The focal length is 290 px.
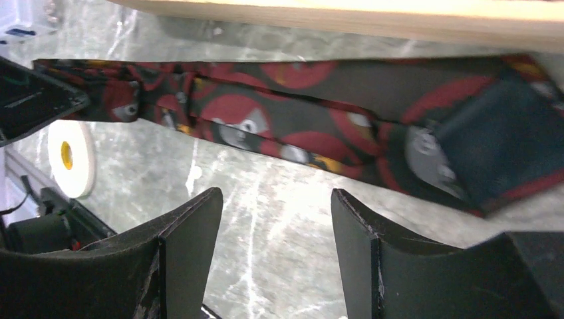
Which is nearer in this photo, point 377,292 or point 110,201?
point 377,292

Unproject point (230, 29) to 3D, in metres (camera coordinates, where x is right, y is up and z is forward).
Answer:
(-0.045, 0.103, 0.230)

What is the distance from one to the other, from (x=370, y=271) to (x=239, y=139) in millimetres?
164

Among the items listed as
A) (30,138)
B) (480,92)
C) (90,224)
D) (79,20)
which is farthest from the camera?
(30,138)

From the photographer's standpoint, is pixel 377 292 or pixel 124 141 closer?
pixel 377 292

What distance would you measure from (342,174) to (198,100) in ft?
0.438

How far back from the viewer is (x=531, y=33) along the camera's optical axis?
111 millimetres

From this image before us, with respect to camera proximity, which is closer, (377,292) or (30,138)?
(377,292)

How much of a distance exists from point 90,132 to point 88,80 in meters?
0.146

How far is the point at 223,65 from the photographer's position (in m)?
0.230

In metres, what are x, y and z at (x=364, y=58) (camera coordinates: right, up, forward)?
(0.047, 0.061, 0.176)

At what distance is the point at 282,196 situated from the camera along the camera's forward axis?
0.722 ft

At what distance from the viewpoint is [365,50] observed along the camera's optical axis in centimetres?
17.5

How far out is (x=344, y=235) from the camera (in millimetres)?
114

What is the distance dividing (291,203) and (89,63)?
232 mm

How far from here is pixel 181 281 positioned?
0.309 feet

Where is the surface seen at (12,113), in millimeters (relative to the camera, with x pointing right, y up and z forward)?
(-207, 34, 215)

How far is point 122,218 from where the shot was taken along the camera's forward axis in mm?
355

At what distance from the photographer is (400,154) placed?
0.525 feet

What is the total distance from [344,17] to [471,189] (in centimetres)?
10.7

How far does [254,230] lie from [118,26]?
27.0 cm

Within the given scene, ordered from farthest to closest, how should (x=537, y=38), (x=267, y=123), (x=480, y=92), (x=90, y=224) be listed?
(x=90, y=224) → (x=267, y=123) → (x=480, y=92) → (x=537, y=38)

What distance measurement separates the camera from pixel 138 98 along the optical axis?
0.282m
